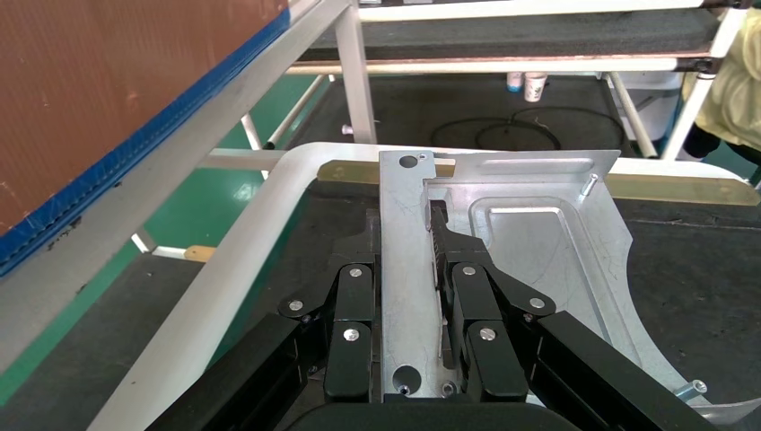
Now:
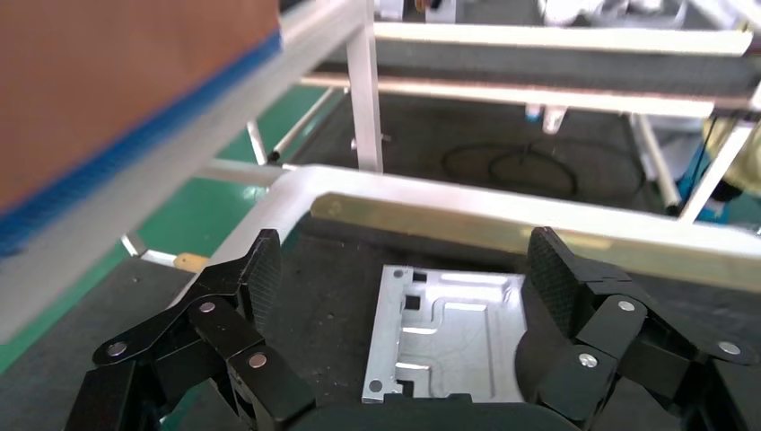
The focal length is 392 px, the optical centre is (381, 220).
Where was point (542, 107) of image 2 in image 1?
[522, 76]
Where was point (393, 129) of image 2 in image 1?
[381, 112]
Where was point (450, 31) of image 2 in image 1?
[426, 11]
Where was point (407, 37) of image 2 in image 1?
[388, 19]
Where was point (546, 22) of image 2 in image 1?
out of view
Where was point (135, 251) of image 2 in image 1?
[146, 248]
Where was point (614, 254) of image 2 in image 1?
hidden
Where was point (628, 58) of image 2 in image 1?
[596, 21]
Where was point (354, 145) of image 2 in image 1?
[345, 130]
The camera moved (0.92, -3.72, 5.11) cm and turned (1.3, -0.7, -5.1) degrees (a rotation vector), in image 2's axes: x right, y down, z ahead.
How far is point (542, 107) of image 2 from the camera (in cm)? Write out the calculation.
In image 1: (522, 76)
Lens distortion: small
With the camera's turn undone = (522, 76) rotated by (-1.3, 0.7, 5.1) degrees = (538, 99)
Shift in y = 99 − 107 = -8 px, too small to triangulate
Depth by eye ≈ 132.7 cm
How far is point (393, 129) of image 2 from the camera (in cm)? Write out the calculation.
In image 1: (381, 112)
Lens distortion: small
With the camera's turn undone = (381, 112) rotated by (-1.3, 0.7, 5.1) degrees = (395, 122)
Shift in y = 122 − 129 = -7 px, too small to triangulate
Depth by eye ≈ 133.6 cm
